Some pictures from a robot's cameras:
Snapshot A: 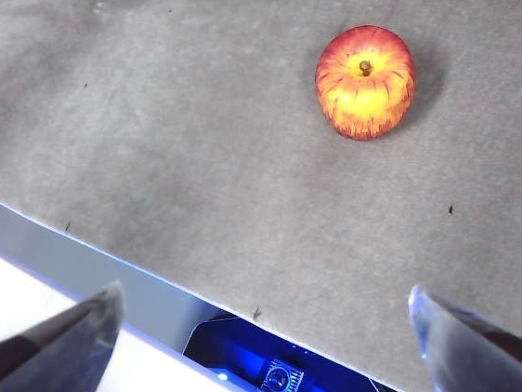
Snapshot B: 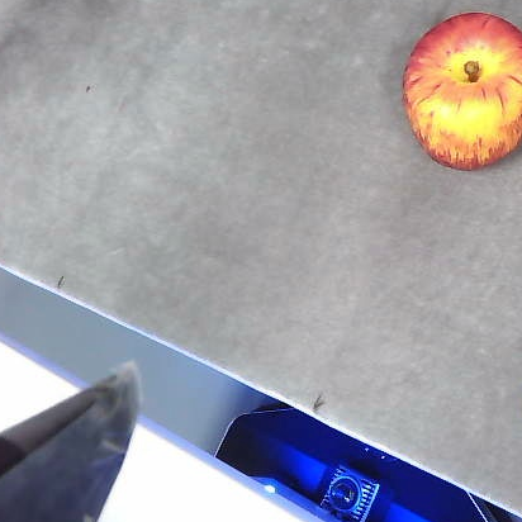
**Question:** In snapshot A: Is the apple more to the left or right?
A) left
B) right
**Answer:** B)

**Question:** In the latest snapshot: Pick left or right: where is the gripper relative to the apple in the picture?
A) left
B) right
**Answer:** A)

